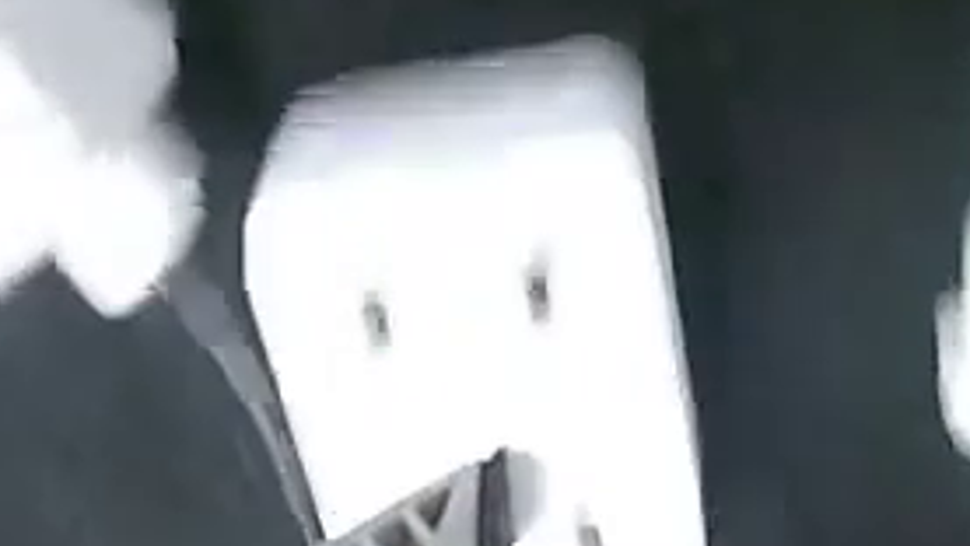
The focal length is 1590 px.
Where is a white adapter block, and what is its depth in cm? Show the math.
Position in the image: (456, 253)
Endpoints: (294, 436), (685, 378)
Size in the image = sqrt((685 - 294)**2 + (436 - 378)**2) = 395 px
Physical size ~ 3.0 cm
Distance = focal length * physical size / size in the image = 1590 * 3.0 / 395 = 12.1 cm
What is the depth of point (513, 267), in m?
0.12
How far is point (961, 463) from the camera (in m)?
0.14
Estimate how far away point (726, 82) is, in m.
0.13
